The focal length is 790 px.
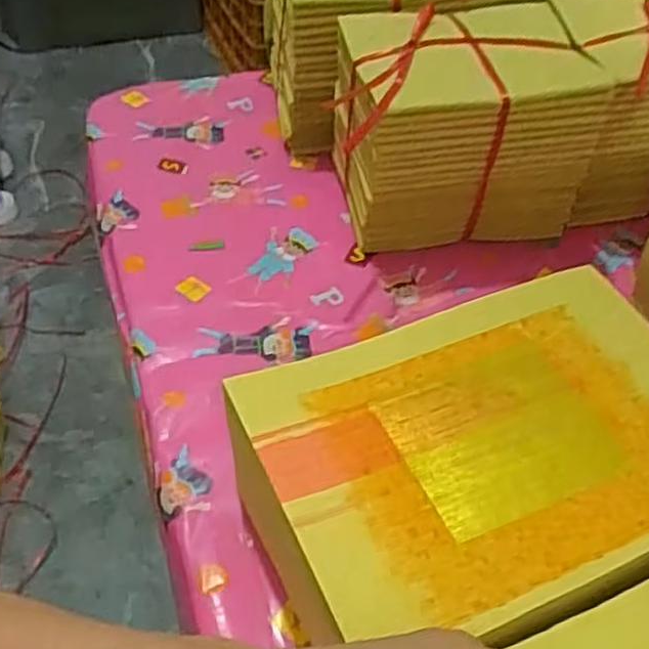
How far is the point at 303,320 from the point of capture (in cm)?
54.0

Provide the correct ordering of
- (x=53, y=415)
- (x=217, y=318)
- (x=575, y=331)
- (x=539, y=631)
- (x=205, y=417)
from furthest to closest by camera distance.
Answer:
(x=53, y=415) > (x=217, y=318) > (x=205, y=417) > (x=575, y=331) > (x=539, y=631)

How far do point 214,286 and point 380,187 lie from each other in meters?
0.133

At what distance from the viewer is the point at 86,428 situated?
53.38 inches

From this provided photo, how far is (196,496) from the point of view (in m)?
0.441

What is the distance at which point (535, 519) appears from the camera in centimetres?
35.2

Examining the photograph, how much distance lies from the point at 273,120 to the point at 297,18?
0.106 meters

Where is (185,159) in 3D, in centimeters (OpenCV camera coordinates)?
(-11.2, -13.4, 64.8)

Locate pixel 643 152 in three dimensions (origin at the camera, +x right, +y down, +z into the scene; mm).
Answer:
(231, -125, 572)

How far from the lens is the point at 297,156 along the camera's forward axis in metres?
0.651

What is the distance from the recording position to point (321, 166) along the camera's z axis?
0.642m

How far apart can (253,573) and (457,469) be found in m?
0.131

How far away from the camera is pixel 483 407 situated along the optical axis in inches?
15.40

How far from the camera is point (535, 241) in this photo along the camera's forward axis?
604 millimetres

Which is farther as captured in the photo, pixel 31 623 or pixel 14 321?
pixel 14 321

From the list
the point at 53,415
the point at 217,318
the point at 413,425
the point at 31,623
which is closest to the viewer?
the point at 31,623

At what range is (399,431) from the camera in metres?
0.381

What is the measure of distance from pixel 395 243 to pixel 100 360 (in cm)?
100.8

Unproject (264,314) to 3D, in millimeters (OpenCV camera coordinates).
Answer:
(-41, -7, 540)

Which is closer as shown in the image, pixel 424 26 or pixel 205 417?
pixel 205 417

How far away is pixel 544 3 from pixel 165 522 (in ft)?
1.439

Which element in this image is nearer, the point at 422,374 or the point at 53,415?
the point at 422,374

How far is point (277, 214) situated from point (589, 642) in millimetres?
385
